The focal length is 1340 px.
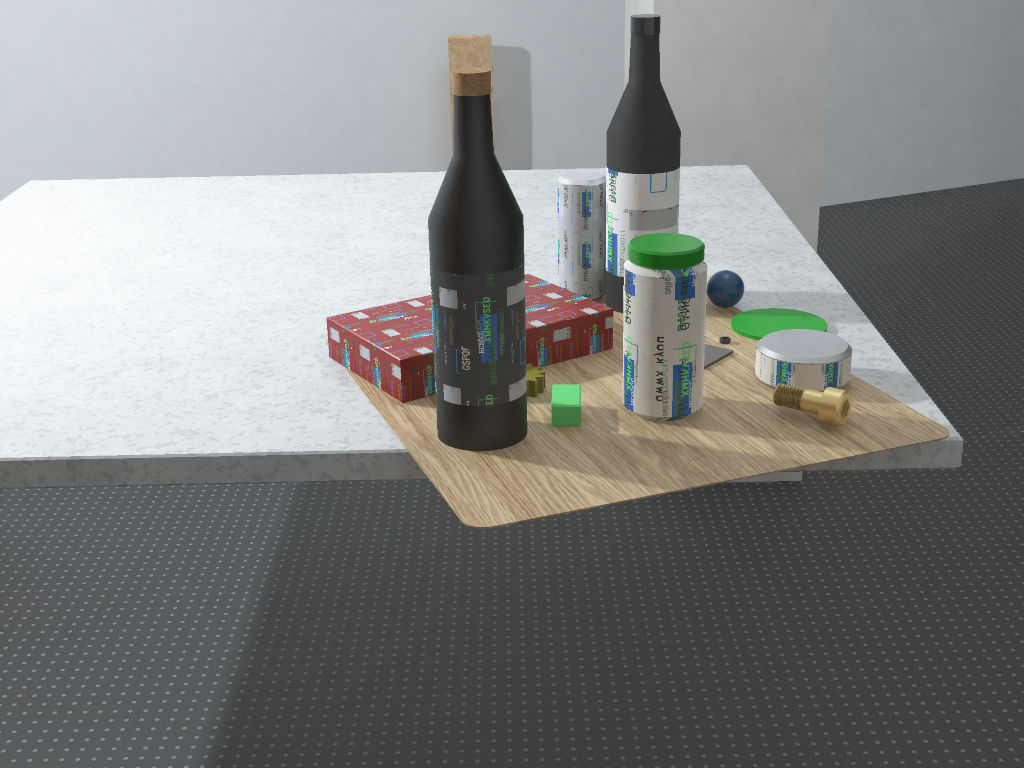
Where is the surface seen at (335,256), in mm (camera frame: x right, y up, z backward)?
(-217, 157, -1644)

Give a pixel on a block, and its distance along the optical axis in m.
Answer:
(566, 405), 1.131 m

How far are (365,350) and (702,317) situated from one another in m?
0.316

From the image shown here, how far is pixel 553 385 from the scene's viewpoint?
1174 millimetres

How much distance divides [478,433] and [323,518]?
1475mm

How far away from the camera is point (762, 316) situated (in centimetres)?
138.3

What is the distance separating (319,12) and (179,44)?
1.297 ft

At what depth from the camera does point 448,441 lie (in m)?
1.105

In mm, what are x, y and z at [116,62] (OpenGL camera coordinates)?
(-1042, 847, -3528)

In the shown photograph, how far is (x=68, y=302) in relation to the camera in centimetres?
149.4

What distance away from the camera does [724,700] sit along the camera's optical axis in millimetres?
1948

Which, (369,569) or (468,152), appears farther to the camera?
(369,569)

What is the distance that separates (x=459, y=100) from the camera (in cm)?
101.7

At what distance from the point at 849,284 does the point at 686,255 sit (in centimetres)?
282.0

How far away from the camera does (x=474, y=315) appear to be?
105.2 centimetres

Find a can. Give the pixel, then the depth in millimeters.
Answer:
(803, 359), 1181 millimeters

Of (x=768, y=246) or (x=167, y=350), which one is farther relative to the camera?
(x=768, y=246)

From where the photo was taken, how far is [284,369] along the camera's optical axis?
128.4cm
